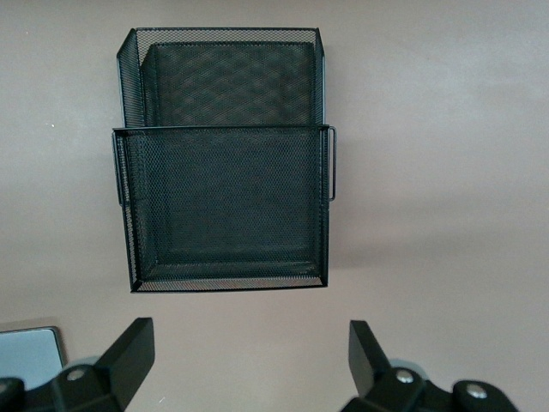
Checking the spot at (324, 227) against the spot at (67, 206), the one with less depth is the spot at (324, 227).
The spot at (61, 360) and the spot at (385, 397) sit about 67 centimetres from each other.
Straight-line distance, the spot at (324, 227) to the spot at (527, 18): 47 centimetres.
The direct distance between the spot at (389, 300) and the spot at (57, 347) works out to 59 centimetres.
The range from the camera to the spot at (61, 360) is 58 centimetres.
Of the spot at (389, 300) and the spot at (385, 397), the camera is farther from the spot at (389, 300).
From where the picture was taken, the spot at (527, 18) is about 51 centimetres away.
